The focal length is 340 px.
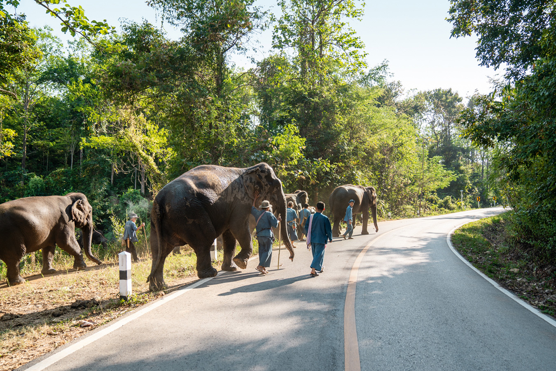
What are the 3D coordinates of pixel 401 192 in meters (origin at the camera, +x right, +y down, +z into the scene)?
(13.50, 0.79, 37.47)

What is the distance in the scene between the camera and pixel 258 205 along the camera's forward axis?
9.38m

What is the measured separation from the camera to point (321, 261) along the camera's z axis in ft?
27.5

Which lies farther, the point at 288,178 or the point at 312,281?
the point at 288,178

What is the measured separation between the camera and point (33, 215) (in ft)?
32.9

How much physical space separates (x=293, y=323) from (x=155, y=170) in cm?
1858

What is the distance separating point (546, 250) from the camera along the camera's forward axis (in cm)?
962

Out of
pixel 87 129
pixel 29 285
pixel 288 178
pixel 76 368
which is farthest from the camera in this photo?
pixel 87 129

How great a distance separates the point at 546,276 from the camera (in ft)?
29.1

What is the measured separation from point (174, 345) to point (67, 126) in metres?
38.4

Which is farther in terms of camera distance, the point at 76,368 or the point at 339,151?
the point at 339,151

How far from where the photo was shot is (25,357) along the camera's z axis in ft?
13.4

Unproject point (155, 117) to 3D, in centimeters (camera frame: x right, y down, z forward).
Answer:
(-668, -373, 1880)

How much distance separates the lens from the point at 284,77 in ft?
68.2

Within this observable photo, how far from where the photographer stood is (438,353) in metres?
4.06

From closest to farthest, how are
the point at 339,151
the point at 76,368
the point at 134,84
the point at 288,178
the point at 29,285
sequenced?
1. the point at 76,368
2. the point at 29,285
3. the point at 134,84
4. the point at 288,178
5. the point at 339,151

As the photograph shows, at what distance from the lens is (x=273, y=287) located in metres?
7.04

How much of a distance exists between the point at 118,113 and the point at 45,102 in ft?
81.0

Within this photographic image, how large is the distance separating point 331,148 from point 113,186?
21.6 m

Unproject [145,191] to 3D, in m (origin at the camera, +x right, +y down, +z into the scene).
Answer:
(-12.88, 0.58, 33.31)

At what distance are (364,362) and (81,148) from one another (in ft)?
106

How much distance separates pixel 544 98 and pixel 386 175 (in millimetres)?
27333

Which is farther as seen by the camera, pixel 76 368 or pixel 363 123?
pixel 363 123
